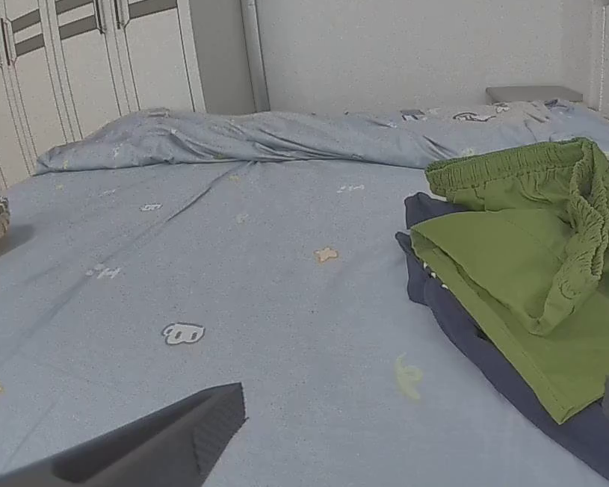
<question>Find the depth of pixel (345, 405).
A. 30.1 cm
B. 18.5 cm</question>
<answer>A</answer>
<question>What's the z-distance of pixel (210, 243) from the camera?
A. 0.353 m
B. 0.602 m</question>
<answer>B</answer>
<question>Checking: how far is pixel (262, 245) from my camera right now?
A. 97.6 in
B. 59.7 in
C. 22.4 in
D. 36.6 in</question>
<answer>C</answer>
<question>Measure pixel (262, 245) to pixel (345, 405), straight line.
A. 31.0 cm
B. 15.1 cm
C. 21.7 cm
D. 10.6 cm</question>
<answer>A</answer>
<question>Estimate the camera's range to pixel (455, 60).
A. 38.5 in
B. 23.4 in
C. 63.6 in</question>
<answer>C</answer>
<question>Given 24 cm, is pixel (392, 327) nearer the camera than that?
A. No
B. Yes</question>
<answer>A</answer>
